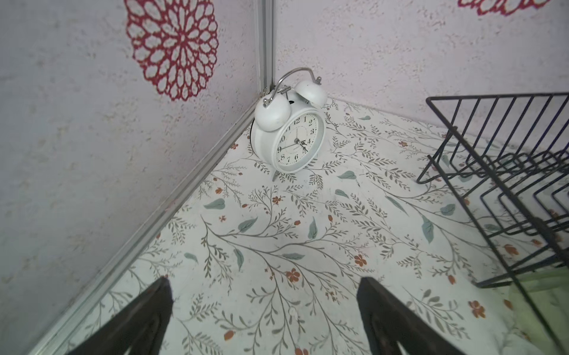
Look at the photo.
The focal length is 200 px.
Prompt: In this image, how far are the gripper's fingertips from the white clock?
Response: 200 mm

